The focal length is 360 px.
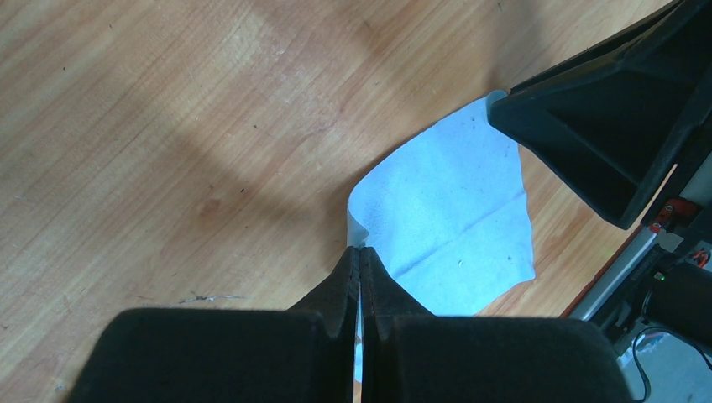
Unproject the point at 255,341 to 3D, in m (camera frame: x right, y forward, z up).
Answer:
(-0.009, 0.032, -0.012)

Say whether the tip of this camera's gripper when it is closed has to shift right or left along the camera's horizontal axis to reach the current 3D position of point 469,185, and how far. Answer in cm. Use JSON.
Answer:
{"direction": "right", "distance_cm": 6.0}

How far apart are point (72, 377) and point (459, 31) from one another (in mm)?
221

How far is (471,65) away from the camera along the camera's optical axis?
0.174m

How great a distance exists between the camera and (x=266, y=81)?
0.452 ft

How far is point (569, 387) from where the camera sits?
1.16 inches

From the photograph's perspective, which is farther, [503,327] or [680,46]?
[680,46]

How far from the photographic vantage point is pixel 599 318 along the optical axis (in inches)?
12.15

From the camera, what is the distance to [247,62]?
0.133 metres

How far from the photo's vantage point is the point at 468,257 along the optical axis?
0.217 meters

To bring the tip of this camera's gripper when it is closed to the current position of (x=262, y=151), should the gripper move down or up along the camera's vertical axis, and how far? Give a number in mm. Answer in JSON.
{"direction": "up", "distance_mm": 40}

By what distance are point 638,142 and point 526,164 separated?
0.294ft

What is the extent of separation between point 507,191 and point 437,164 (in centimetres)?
5.7

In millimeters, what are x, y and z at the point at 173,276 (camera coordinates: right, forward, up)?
(-78, 148, -29)

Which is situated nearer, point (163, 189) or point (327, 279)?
point (327, 279)

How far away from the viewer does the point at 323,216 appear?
0.168 metres

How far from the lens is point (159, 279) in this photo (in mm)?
146

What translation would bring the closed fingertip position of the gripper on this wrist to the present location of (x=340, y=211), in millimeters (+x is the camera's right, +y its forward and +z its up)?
(-10, 22, 15)

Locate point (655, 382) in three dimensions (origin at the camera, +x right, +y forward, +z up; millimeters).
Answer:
(357, 437, -216)

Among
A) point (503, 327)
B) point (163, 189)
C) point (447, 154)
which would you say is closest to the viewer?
point (503, 327)

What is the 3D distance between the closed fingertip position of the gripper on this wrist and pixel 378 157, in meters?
0.046

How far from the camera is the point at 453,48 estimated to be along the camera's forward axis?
16.7cm

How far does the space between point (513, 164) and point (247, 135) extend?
14.7cm

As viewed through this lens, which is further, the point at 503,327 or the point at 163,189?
the point at 163,189

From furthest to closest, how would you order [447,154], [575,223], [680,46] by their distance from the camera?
[575,223]
[447,154]
[680,46]

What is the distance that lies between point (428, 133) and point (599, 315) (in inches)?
9.98

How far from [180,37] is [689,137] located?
0.539 ft
